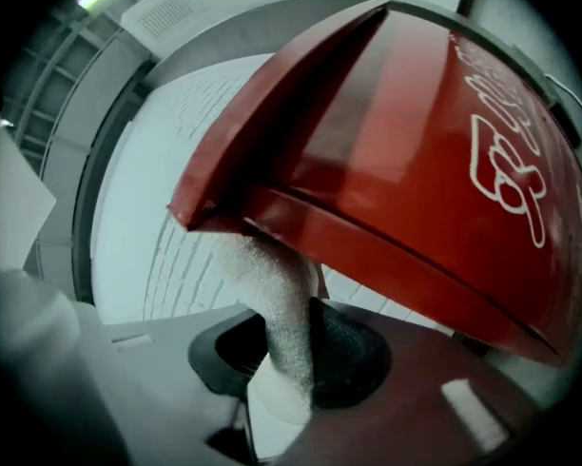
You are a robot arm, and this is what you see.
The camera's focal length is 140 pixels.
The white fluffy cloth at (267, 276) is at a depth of 0.084 metres.
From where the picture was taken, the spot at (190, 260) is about 0.355 metres away.
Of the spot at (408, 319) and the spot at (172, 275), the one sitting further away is the spot at (172, 275).
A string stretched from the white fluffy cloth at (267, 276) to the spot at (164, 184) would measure 0.613 metres.
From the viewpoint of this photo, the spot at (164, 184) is 0.423 metres away.
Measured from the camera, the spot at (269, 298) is 0.081 metres away.
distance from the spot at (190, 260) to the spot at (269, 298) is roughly 0.386 metres
